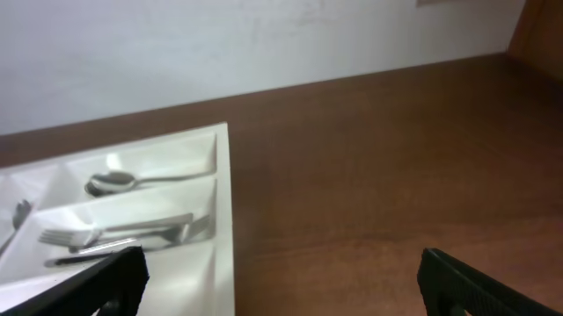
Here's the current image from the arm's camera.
The fork at (65,238) is positioned to the gripper's left.
The spoon at (112,183) is positioned to the gripper's left.
Looking down the gripper's axis, the fingertips are behind the spoon at (112,183) by 30.3 cm.
